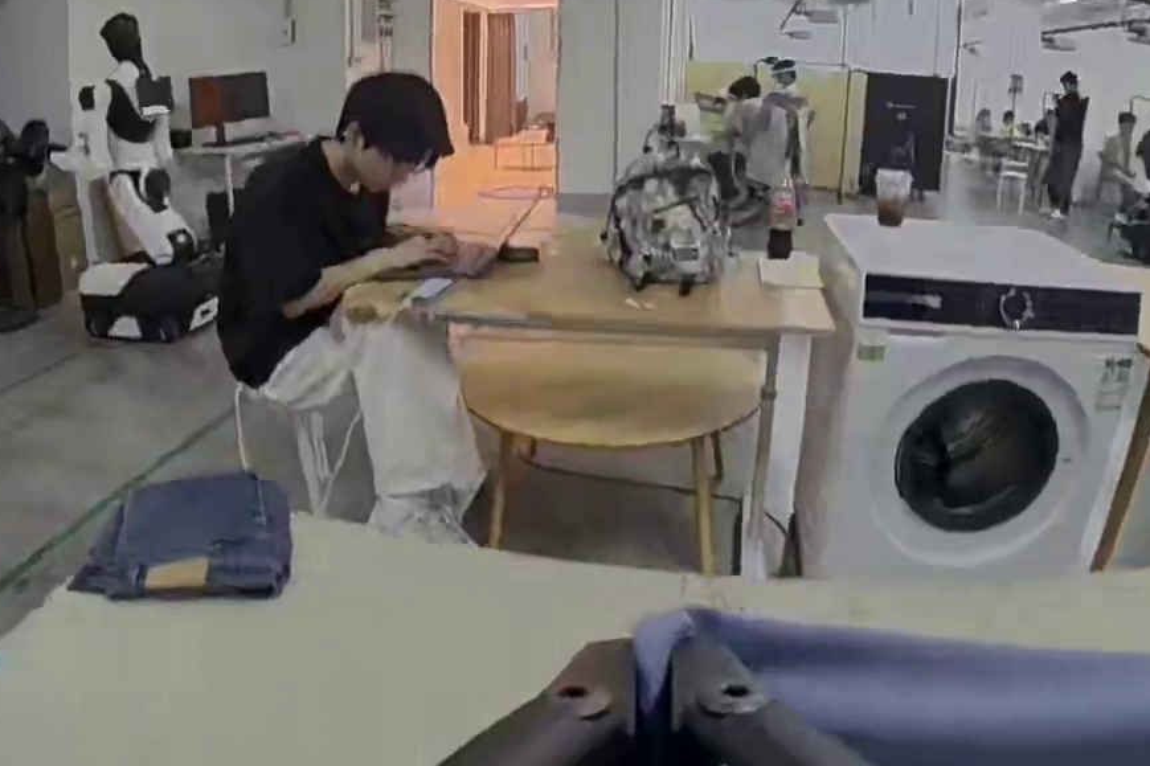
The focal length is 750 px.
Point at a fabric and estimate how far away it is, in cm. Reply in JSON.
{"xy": [402, 377], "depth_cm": 145.8}
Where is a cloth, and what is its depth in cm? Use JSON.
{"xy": [208, 533], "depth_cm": 81.2}
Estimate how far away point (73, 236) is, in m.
3.752
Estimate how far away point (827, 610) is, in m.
0.831
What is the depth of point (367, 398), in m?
1.457
